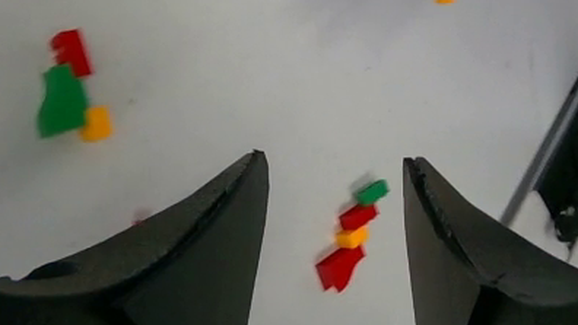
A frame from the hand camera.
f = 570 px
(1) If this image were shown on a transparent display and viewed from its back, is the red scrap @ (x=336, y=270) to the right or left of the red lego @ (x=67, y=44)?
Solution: left
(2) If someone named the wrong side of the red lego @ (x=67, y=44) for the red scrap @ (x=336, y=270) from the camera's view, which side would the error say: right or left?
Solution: left
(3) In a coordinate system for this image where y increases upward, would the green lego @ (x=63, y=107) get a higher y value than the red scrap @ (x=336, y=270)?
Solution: yes
